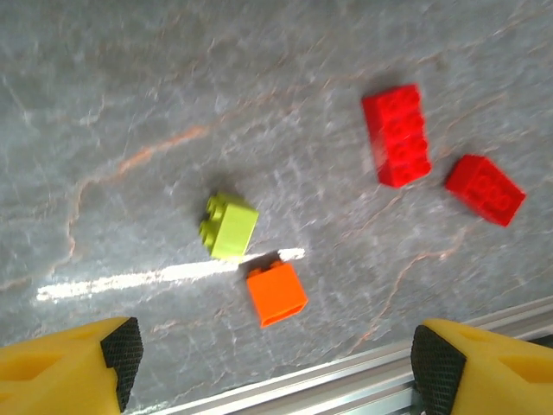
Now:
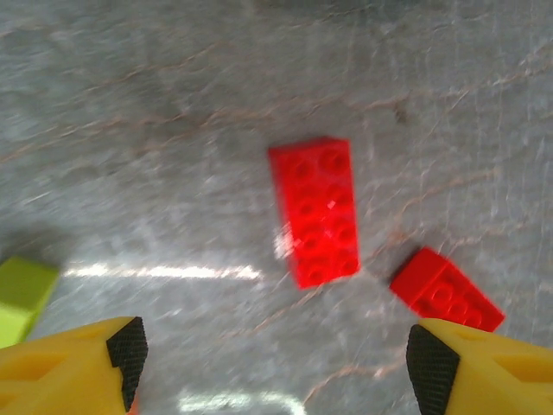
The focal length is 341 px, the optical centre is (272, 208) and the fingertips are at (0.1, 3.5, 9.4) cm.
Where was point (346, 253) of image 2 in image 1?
[422, 159]
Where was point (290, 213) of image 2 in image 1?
[386, 137]
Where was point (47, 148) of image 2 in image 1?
[236, 115]
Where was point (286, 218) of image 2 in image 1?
[381, 142]
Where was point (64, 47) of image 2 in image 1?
[243, 49]
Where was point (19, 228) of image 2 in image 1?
[222, 171]
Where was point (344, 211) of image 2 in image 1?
[417, 131]
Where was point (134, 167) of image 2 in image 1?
[285, 121]
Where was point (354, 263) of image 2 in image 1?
[427, 165]
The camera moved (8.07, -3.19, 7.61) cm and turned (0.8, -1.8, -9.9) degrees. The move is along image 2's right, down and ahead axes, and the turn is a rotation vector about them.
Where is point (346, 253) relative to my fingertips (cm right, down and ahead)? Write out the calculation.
In image 1: (422, 159)
Lens distortion: small
Without the rotation = (422, 159) rotated by (-0.8, 1.8, 9.9) degrees = (441, 191)
Disparity in x = 441 - 346 = 95 px
Pixels from centre = 441 - 272 = 169 px
Depth = (focal length × move right - pixels from centre × move ahead) / disparity = (341 × 8.07 - 169 × 7.61) / 95 = (2751.87 - 1286.09) / 95 = 1465.78 / 95 = 15.4 cm
Right of the camera = (x - centre x) × depth / focal length = (346 - 272) × 15.4 / 341 = 3.3 cm
Down from the camera = (y - centre y) × depth / focal length = (253 - 208) × 15.4 / 341 = 2.0 cm
From the fingertips = (right, down, depth) - fingertips = (3.3, 2.0, 15.4) - (0.1, 3.5, 9.4) = (3.2, -1.5, 6.0) cm
Is that point where the fingertips would close? no
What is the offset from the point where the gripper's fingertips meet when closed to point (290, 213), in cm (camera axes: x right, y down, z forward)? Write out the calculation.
In image 1: (386, 137)
Lens distortion: small
Without the rotation = (386, 137) rotated by (-0.8, 1.8, 9.9) degrees = (408, 163)
Disparity in x = 408 - 290 = 118 px
Pixels from centre = 408 - 272 = 136 px
Depth = (focal length × move right - pixels from centre × move ahead) / disparity = (341 × 8.07 - 136 × 7.61) / 118 = (2751.87 - 1034.96) / 118 = 1716.91 / 118 = 14.6 cm
Right of the camera = (x - centre x) × depth / focal length = (290 - 272) × 14.6 / 341 = 0.8 cm
Down from the camera = (y - centre y) × depth / focal length = (213 - 208) × 14.6 / 341 = 0.2 cm
From the fingertips = (right, down, depth) - fingertips = (0.8, 0.2, 14.6) - (0.1, 3.5, 9.4) = (0.7, -3.3, 5.2) cm
Is that point where the fingertips would close? no
